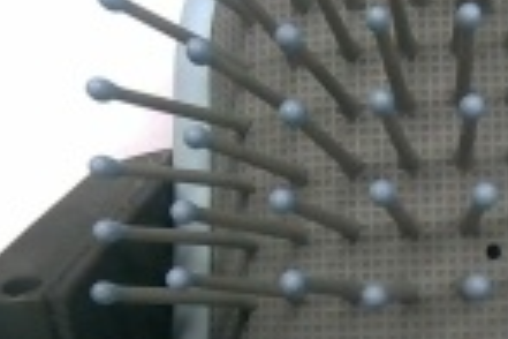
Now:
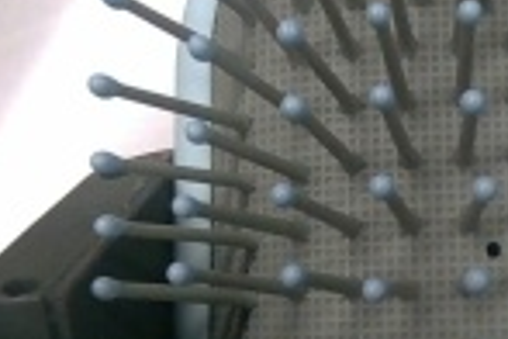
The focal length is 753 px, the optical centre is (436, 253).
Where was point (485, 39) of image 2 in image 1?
moved
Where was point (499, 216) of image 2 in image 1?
moved
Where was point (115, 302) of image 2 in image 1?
on the gripper
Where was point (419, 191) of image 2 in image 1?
moved
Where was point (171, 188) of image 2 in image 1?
on the gripper
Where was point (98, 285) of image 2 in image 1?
on the gripper
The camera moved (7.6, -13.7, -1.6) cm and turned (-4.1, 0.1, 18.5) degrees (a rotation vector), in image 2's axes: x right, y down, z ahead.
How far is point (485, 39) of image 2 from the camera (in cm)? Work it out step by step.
Same point in image 1: it moved, so can't triangulate
Estimated depth ~ 9.4 cm
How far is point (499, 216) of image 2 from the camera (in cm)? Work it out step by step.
Same point in image 1: it moved, so can't triangulate
Estimated depth ~ 9.2 cm
